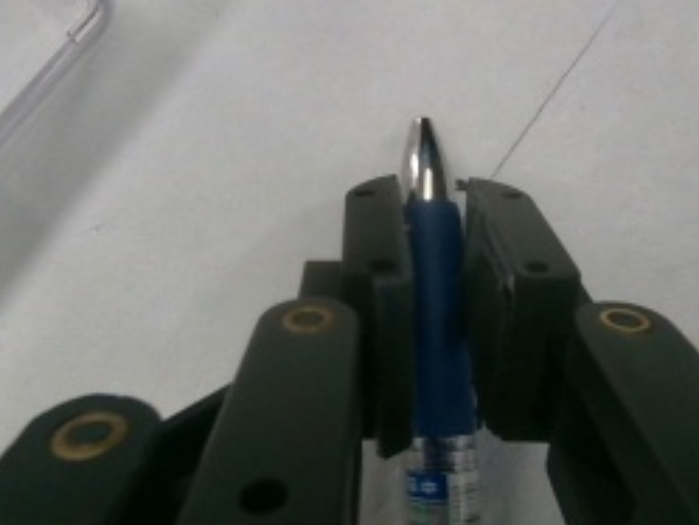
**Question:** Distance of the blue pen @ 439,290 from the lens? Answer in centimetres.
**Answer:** 9.8 cm

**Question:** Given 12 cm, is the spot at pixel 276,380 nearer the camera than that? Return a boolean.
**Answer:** true

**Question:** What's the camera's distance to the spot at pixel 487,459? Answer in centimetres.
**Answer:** 9.9 cm

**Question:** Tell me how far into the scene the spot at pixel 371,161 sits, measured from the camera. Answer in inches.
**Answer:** 4.5 in

